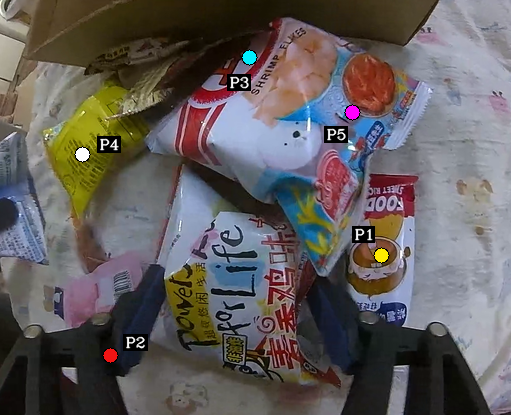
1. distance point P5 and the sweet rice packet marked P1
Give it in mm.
63
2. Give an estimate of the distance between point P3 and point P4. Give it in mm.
114
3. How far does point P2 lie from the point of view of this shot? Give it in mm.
58
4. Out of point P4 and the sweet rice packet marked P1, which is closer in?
sweet rice packet marked P1
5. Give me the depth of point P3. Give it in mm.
95
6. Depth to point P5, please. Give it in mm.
83
